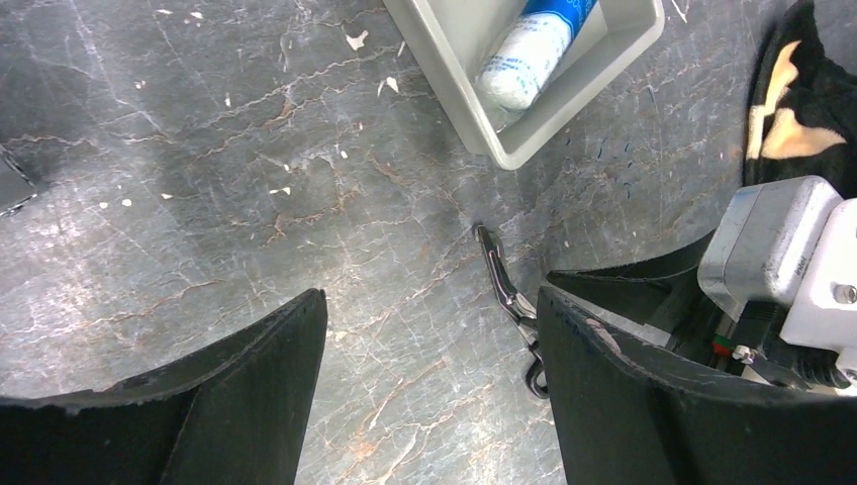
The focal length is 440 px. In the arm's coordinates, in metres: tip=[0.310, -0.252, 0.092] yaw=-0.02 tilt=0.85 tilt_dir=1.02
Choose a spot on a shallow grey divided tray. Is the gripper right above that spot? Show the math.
Shallow grey divided tray: at (632, 19)
Going straight down, the gripper lands at: (349, 255)
Error right in the picture ≈ 0.171 m
Error up in the picture ≈ 0.128 m
Picture right, in the arm's axes = (cos(yaw), sin(yaw)) = (cos(-0.02), sin(-0.02)) = (1.000, -0.020)
Picture up, in the arm's axes = (-sin(yaw), cos(yaw)) = (0.020, 1.000)
Move = error right × picture right + error up × picture up = 0.171 × (1.000, -0.020) + 0.128 × (0.020, 1.000) = (0.174, 0.125) m
Goal = tip + move = (0.310, -0.252) + (0.174, 0.125) = (0.484, -0.127) m
Length of the move = √(0.174² + 0.125²) = 0.214 m
Lined up (within 0.02 m)? 0.214 ≥ 0.02, so no
